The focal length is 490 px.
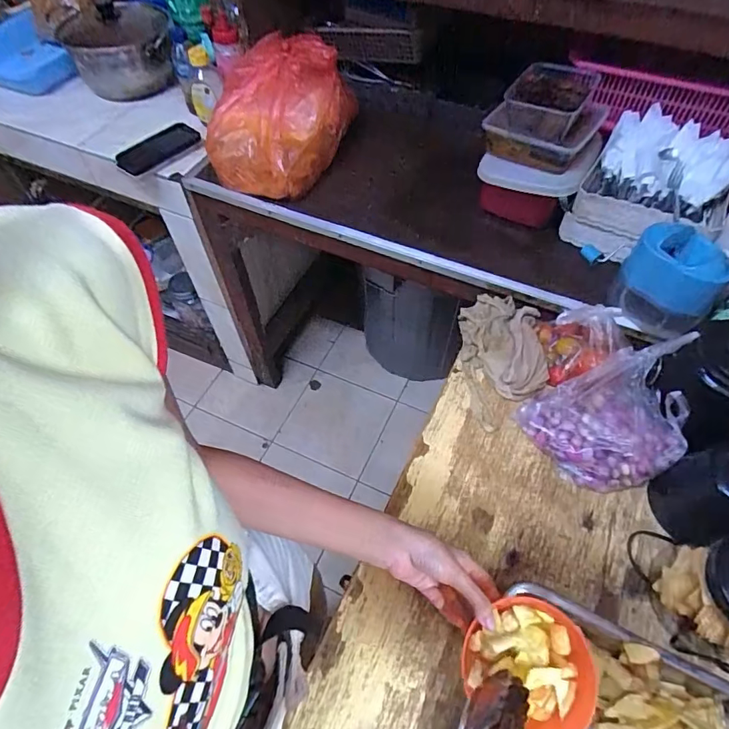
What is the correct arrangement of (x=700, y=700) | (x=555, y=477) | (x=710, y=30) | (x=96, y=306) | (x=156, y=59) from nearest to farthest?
(x=96, y=306)
(x=700, y=700)
(x=555, y=477)
(x=710, y=30)
(x=156, y=59)

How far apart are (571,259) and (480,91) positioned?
1.466 feet

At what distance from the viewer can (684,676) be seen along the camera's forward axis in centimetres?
51.8

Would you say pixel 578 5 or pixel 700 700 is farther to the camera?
pixel 578 5

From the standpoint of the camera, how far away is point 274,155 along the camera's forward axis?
3.010 ft

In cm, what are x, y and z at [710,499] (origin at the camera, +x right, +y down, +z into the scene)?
(41.5, 16.2, 58.3)

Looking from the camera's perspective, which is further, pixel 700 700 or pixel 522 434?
pixel 522 434

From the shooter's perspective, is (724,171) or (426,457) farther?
(724,171)

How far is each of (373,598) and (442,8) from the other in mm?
996

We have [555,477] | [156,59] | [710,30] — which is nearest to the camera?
[555,477]

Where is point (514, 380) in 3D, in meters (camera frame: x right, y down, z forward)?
(0.222, 0.024, 0.720)

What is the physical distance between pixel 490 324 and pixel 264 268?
882 mm

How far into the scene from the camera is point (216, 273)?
1.279 m

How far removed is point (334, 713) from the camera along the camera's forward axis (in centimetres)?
52.5

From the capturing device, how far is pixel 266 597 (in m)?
0.417

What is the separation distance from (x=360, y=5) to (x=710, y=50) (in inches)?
28.52

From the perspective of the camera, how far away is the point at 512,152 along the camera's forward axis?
83.4cm

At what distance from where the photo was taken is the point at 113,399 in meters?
0.209

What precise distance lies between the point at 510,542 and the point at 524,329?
0.312 metres

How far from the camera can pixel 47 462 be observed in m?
0.181

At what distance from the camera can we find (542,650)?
1.486ft

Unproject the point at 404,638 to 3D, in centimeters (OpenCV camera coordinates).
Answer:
(4.7, 31.7, 56.0)

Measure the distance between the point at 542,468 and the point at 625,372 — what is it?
17.0 cm
